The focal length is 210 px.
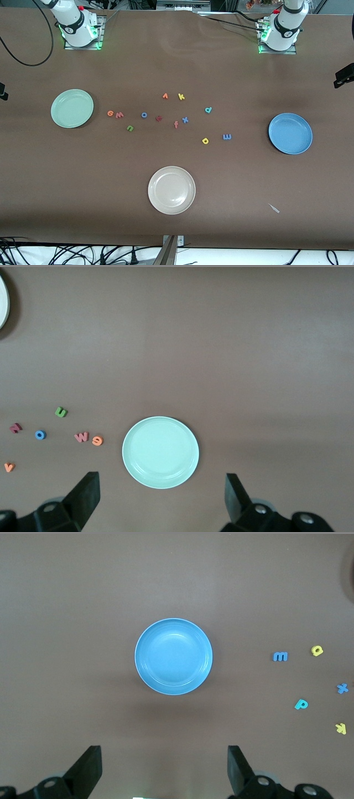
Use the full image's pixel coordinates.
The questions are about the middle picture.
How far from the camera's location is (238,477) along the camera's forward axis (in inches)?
22.59

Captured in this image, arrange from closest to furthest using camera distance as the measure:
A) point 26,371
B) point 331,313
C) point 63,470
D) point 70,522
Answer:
1. point 70,522
2. point 331,313
3. point 26,371
4. point 63,470

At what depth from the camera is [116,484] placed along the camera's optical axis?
59.5 cm

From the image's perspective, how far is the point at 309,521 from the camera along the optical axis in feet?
0.304

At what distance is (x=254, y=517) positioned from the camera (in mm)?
98

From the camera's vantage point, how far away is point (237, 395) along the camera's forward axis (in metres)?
0.542

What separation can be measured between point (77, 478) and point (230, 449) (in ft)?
1.416

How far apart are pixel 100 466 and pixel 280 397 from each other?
1.680ft

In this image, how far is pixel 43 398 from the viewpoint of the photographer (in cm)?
56.7

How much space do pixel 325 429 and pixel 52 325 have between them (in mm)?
742

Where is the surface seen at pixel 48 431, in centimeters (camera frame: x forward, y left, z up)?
(58.1, 35.4, -8.6)

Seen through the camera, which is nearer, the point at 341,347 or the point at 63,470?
the point at 341,347

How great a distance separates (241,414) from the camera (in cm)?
54.8

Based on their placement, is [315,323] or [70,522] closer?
[70,522]

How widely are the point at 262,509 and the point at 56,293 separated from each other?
0.630 m

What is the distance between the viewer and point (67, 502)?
0.114 metres

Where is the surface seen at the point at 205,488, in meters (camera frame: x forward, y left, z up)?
(0.584, -0.074, -0.242)

